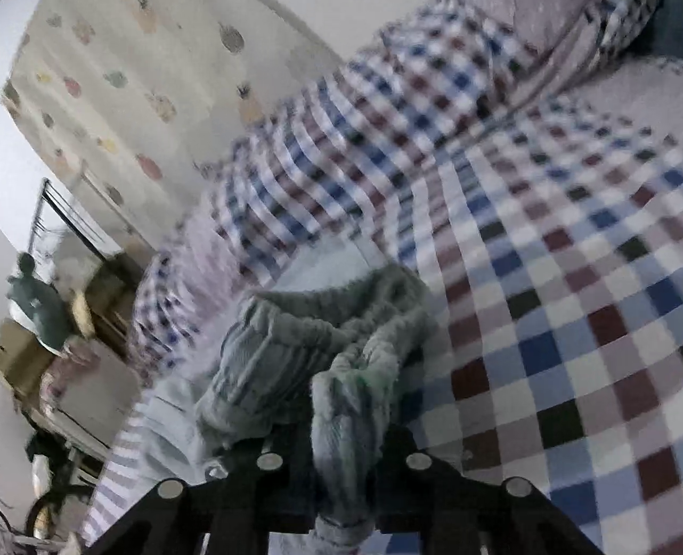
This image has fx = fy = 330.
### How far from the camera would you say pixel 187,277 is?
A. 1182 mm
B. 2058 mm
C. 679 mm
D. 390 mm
C

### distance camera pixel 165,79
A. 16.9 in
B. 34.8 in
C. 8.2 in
B

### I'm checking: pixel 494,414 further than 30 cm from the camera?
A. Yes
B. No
B

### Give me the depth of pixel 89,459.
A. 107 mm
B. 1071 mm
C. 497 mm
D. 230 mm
B

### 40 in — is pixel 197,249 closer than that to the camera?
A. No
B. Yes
B

